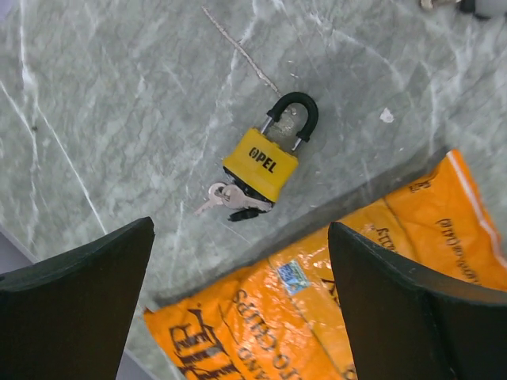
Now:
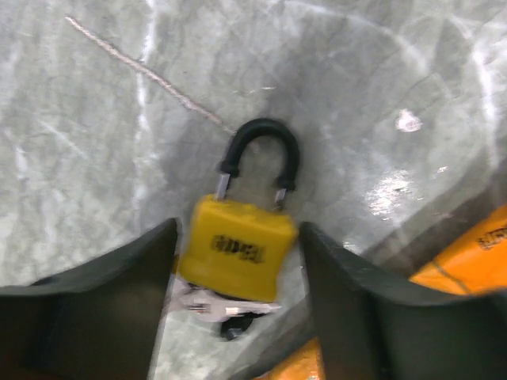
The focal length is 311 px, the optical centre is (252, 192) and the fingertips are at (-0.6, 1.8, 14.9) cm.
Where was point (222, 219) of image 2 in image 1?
[260, 138]
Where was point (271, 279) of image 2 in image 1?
[277, 187]
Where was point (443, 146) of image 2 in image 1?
[404, 136]
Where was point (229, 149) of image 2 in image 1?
[276, 104]
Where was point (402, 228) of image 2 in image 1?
[370, 182]
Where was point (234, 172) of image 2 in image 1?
[276, 119]
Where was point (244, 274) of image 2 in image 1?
[262, 176]
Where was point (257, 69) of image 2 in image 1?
[307, 64]
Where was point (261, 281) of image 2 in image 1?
[270, 185]
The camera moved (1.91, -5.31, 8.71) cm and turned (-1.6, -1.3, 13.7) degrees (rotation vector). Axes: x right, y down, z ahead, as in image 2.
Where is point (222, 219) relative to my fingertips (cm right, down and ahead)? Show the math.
Same point in image 1: (260, 138)
Lens distortion: small
Without the rotation = (260, 138) rotated by (1.6, 1.3, -13.7) degrees = (253, 128)
Disparity in y = 128 − 219 = -91 px
Pixels from centre = 128 − 192 = -64 px
Depth = (focal length × move down − pixels from centre × move ahead) / disparity = (311 × (-5.31) − (-64) × 8.71) / (-91) = (-1651.41 − (-557.44)) / (-91) = -1093.97 / (-91) = 12.0 cm
Right of the camera = (x − centre x) × depth / focal length = (222 − 252) × 12.0 / 311 = -1.2 cm
Down from the camera = (y − centre y) × depth / focal length = (219 − 192) × 12.0 / 311 = 1.0 cm
From the fingertips = (right, down, depth) − fingertips = (-1.2, 1.0, 12.0) − (-0.6, 1.8, 14.9) = (-0.6, -0.8, -2.9) cm
Between the fingers? no
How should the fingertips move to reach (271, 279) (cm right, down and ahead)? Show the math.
Same point in image 1: (277, 187)
Lens distortion: small
Without the rotation = (277, 187) rotated by (1.6, 1.3, -13.7) degrees = (281, 172)
Disparity in y = 172 − 279 = -107 px
Pixels from centre = 172 − 192 = -20 px
Depth = (focal length × move down − pixels from centre × move ahead) / disparity = (311 × (-5.31) − (-20) × 8.71) / (-107) = (-1651.41 − (-174.2)) / (-107) = -1477.21 / (-107) = 13.8 cm
Right of the camera = (x − centre x) × depth / focal length = (271 − 252) × 13.8 / 311 = 0.8 cm
Down from the camera = (y − centre y) × depth / focal length = (279 − 192) × 13.8 / 311 = 3.9 cm
From the fingertips = (right, down, depth) − fingertips = (0.8, 3.9, 13.8) − (-0.6, 1.8, 14.9) = (1.4, 2.1, -1.1) cm
Between the fingers? yes
